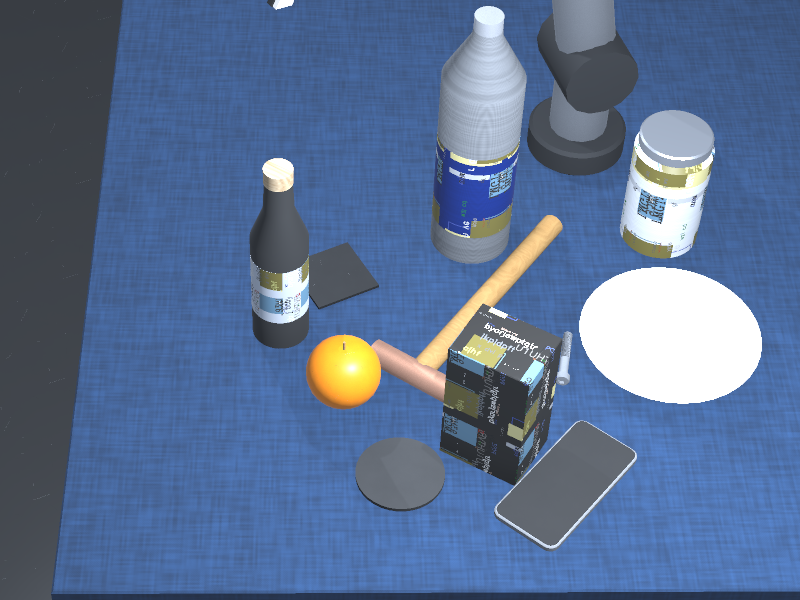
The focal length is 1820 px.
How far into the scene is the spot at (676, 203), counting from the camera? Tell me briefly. Approximately 1.96 meters.
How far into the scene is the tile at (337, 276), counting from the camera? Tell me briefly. Approximately 1.99 meters.
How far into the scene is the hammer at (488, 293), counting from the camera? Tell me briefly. Approximately 1.95 meters.
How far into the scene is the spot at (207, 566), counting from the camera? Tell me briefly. Approximately 1.73 meters.
